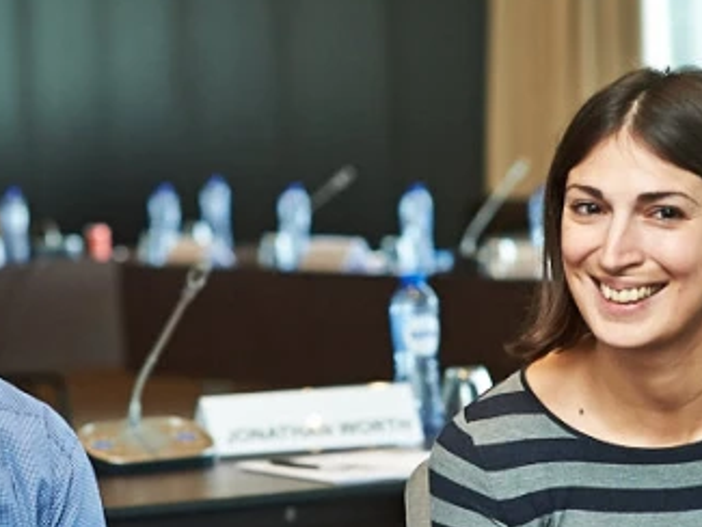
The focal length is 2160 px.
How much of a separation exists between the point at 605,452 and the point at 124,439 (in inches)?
51.5

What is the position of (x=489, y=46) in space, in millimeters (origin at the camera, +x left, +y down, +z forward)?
(-655, -1028, 10339)

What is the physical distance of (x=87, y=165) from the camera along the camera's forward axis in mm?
12029

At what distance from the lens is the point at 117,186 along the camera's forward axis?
39.1 ft

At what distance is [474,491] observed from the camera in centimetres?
219

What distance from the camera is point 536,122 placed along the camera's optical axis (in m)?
9.81

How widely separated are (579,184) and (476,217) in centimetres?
497

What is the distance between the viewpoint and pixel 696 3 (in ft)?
28.3

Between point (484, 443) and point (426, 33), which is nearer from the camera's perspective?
point (484, 443)

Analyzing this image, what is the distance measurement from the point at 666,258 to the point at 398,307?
2.13 m

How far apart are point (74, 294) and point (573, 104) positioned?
3.54 metres

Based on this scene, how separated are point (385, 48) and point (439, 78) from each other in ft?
1.17

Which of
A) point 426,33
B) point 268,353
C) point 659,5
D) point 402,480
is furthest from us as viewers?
point 426,33

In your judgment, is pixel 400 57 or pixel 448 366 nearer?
pixel 448 366

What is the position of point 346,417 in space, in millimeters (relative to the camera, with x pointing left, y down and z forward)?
(7, 247, 3454)

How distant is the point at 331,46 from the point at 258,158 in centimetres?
72

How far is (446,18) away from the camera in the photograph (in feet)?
34.6

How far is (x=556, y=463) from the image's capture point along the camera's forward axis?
2203 millimetres

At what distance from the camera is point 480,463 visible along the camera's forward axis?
2.21 metres

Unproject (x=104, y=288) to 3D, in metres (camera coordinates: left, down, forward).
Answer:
(0.76, 0.08, 6.65)

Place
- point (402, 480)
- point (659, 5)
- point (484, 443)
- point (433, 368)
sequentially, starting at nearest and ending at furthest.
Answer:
point (484, 443), point (402, 480), point (433, 368), point (659, 5)

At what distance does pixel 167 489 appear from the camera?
3.11 m

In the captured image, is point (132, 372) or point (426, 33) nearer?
point (132, 372)
